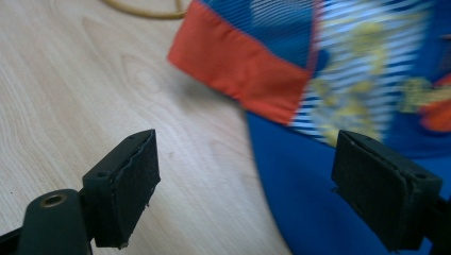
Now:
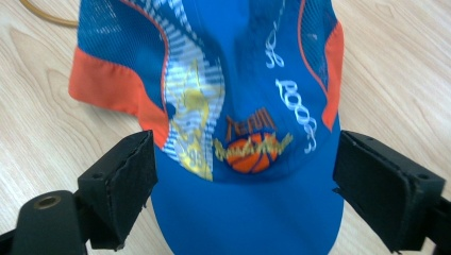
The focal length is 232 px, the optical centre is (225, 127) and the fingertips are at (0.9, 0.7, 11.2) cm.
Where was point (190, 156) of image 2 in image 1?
[338, 125]
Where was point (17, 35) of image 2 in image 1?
[90, 24]
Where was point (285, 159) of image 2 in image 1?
out of view
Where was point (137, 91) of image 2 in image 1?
[247, 63]
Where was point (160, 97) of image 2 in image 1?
[305, 46]
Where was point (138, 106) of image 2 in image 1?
[246, 80]
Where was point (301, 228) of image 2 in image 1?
out of view
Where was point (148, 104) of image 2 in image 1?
[271, 69]
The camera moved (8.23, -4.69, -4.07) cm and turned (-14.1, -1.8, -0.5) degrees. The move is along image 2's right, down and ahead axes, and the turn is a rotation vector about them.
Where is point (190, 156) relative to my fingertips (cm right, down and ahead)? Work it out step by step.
Same point in image 1: (338, 125)
Lens distortion: small
Without the rotation = (338, 125) rotated by (14.1, 1.8, 0.5) degrees = (351, 67)
Disparity in x = 351 − 190 = 161 px
Pixels from centre = 351 − 225 = 126 px
Depth = (focal length × move right − pixels from centre × move ahead) ÷ disparity = (232 × 8.23 − 126 × (-4.07)) ÷ 161 = (1909.36 − (-512.82)) ÷ 161 = 2422.18 ÷ 161 = 15.0 cm
Right of the camera = (x − centre x) × depth ÷ focal length = (190 − 225) × 15.0 ÷ 232 = -2.3 cm
Down from the camera = (y − centre y) × depth ÷ focal length = (156 − 127) × 15.0 ÷ 232 = 1.9 cm
From the fingertips = (right, down, depth) − fingertips = (-2.3, 1.9, 15.0) − (0.9, 0.7, 11.2) = (-3.2, 1.2, 3.8) cm
Between the fingers? no
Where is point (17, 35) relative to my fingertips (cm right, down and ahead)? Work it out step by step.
Same point in image 1: (90, 24)
Lens distortion: small
Without the rotation = (90, 24) rotated by (14.1, 1.8, 0.5) degrees = (80, -53)
Disparity in y = -53 − 35 = -88 px
Pixels from centre = -53 − 127 = -180 px
Depth = (focal length × move down − pixels from centre × move ahead) ÷ disparity = (232 × (-4.69) − (-180) × (-4.07)) ÷ (-88) = (-1088.08 − 732.6) ÷ (-88) = -1820.68 ÷ (-88) = 20.7 cm
Right of the camera ≈ -18.7 cm
Down from the camera ≈ -8.3 cm
From the fingertips = (right, down, depth) − fingertips = (-18.7, -8.3, 20.7) − (0.9, 0.7, 11.2) = (-19.6, -9.0, 9.5) cm
Between the fingers? no
